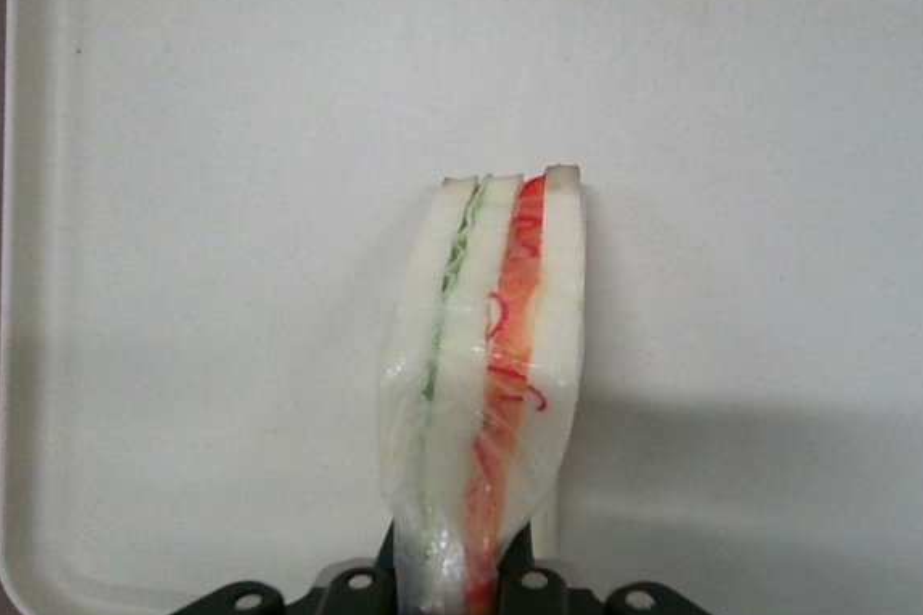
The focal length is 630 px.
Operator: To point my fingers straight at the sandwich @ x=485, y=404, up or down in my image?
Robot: Up.
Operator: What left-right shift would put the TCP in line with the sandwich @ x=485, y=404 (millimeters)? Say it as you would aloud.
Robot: Right by six millimetres.
